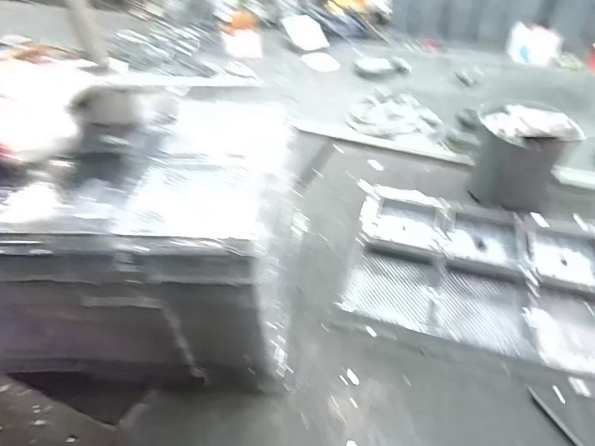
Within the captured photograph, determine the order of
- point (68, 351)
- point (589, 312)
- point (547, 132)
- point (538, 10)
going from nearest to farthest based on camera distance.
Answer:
point (68, 351) < point (589, 312) < point (547, 132) < point (538, 10)

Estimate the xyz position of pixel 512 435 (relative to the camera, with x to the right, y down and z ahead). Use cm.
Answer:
(27.5, 27.2, 44.1)

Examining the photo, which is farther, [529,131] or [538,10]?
[538,10]

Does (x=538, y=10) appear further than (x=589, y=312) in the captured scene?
Yes

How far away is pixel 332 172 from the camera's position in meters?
0.891

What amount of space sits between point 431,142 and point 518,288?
51.6 centimetres

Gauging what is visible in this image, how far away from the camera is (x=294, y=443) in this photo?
1.493ft

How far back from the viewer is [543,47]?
1475mm

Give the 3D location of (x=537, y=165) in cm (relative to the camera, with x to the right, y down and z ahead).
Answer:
(50.1, -12.0, 71.2)

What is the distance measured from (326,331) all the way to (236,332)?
0.508ft

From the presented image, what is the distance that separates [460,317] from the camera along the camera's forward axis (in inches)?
22.46

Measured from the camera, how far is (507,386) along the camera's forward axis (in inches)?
18.98

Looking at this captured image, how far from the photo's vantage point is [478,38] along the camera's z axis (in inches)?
64.01

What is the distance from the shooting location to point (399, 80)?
52.24 inches

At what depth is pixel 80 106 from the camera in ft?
1.366

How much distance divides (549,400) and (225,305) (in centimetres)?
44.9

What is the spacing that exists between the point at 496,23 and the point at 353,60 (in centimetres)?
69.2

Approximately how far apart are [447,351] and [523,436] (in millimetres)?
137

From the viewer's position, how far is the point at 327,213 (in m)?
0.785

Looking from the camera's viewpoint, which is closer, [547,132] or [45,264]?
[45,264]

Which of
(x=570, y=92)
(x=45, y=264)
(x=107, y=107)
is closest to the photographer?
(x=45, y=264)

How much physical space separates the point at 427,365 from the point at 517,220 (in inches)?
13.82

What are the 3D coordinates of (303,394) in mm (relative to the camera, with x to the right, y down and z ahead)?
(10, 233, 498)
